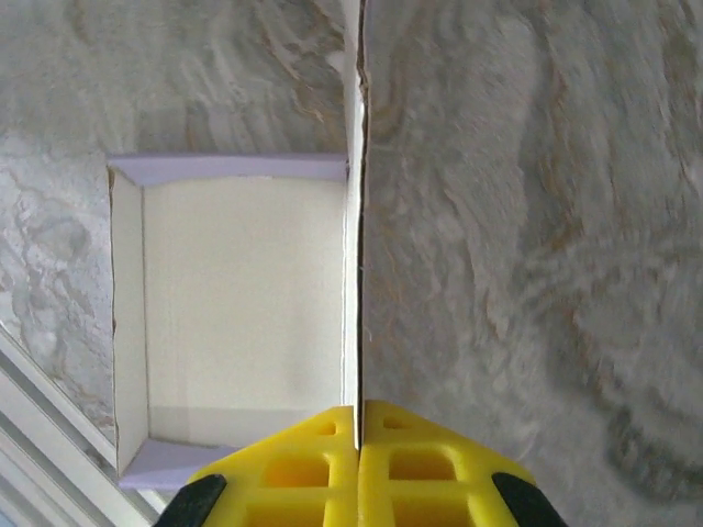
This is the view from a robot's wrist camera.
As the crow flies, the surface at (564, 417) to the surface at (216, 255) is 11 in.
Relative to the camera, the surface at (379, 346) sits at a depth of 12 in.
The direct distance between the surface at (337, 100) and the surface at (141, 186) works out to 6 in.
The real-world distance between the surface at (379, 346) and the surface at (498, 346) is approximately 4 in.
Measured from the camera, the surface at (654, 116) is 12 in away.
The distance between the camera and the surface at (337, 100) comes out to 11 in.
